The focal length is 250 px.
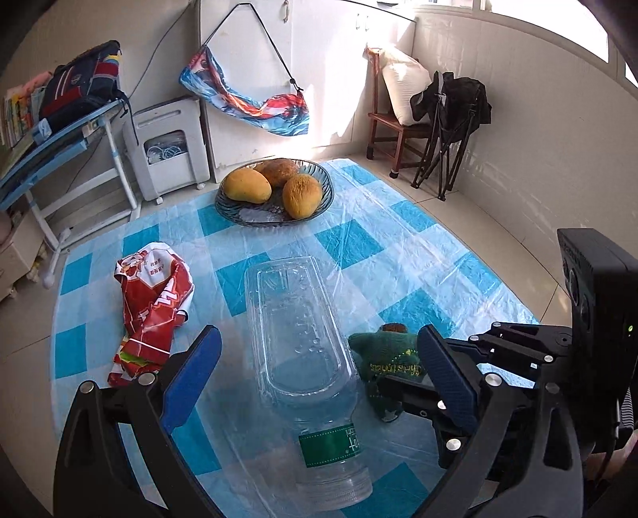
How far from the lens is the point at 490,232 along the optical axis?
1.001 metres

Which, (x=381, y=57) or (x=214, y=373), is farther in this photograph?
(x=381, y=57)

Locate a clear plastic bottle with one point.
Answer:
(302,342)

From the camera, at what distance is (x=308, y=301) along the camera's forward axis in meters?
0.210

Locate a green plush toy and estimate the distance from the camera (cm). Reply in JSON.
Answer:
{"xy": [384, 358], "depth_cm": 15.1}

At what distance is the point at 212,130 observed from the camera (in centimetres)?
92.1

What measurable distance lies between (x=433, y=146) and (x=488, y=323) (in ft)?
4.116

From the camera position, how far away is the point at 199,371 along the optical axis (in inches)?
3.31

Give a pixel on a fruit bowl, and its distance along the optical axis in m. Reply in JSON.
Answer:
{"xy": [275, 191], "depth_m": 0.308}

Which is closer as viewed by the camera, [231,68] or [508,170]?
[231,68]

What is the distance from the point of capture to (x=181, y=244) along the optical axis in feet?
0.812

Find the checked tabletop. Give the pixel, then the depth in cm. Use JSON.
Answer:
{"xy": [398, 238], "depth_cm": 26.6}

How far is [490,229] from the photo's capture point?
101.5 centimetres

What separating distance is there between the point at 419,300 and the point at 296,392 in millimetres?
135

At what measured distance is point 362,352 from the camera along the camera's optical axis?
0.162 metres

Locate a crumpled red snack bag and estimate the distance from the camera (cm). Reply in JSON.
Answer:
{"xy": [153, 307], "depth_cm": 13.9}

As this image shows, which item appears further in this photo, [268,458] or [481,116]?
[481,116]

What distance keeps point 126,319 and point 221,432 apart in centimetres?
12.3

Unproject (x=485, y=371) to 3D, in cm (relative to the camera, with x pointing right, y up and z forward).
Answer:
(14.4, -9.6, 15.8)

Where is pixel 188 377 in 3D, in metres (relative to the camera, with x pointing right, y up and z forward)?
(-0.048, -0.044, 0.075)

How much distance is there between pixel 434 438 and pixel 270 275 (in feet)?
0.654

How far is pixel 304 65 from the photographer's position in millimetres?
878
